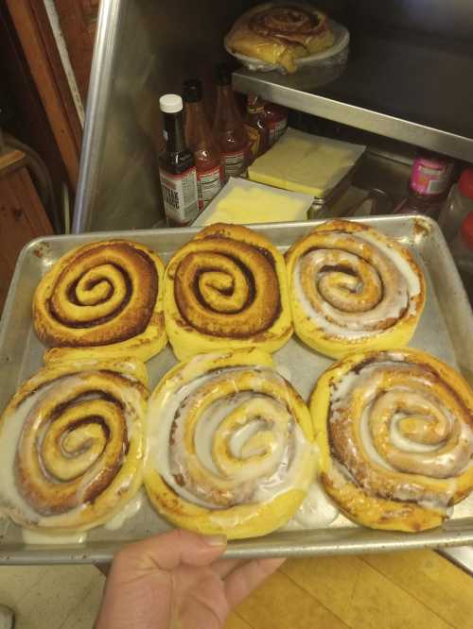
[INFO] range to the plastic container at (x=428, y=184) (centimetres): 90
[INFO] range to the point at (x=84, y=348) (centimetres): 78
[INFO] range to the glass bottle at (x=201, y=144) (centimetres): 93
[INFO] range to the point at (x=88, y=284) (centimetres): 83
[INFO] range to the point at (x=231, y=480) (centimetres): 70
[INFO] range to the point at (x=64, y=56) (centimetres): 107
